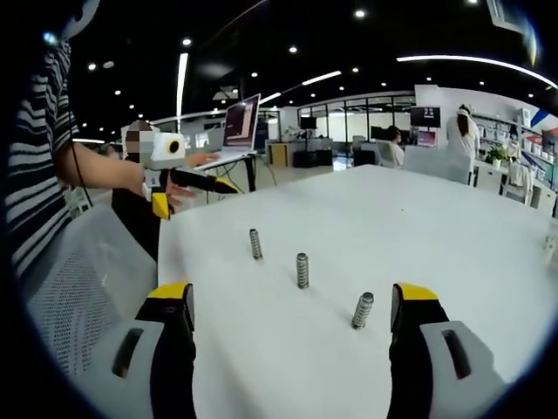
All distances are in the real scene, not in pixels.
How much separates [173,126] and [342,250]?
6.203 meters

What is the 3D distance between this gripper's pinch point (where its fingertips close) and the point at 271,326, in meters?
0.103

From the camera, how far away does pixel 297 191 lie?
689 millimetres

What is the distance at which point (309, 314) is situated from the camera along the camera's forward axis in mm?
199

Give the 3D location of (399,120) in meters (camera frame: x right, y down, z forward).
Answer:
(3.246, -2.488, 4.161)

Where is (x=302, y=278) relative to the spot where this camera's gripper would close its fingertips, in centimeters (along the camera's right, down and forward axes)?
(1.8, 3.7, 11.6)

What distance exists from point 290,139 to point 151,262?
18.827ft

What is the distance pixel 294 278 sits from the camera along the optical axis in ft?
0.876

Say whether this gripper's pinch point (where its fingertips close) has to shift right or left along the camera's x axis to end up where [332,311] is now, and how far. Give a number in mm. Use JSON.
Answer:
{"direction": "right", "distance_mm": 53}

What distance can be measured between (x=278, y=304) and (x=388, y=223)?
0.321m

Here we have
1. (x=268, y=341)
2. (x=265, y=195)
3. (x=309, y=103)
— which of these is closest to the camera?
(x=268, y=341)

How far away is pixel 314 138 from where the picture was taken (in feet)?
17.672

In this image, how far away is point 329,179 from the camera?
2.725 ft

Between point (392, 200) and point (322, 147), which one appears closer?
point (392, 200)

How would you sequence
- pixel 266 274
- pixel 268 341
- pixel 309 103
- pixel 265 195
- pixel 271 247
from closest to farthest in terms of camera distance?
pixel 268 341 < pixel 266 274 < pixel 271 247 < pixel 265 195 < pixel 309 103

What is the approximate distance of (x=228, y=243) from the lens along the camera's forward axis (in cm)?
37.8

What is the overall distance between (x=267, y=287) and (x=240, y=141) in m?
0.692

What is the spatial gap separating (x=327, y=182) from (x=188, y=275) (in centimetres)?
66.6

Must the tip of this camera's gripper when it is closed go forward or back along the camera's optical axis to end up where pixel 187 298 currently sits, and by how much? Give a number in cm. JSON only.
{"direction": "back", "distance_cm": 4.4}

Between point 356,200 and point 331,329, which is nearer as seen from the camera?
point 331,329

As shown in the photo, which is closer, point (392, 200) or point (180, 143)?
point (180, 143)

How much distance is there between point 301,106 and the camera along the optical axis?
5.416 metres

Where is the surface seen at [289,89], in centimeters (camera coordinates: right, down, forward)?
(9.5, -358.3, 484.6)

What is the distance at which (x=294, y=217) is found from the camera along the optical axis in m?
0.471

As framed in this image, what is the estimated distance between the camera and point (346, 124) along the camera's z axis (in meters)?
5.177

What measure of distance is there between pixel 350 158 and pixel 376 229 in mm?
5264

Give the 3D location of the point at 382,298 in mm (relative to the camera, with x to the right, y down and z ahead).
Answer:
(129, 123, 203)
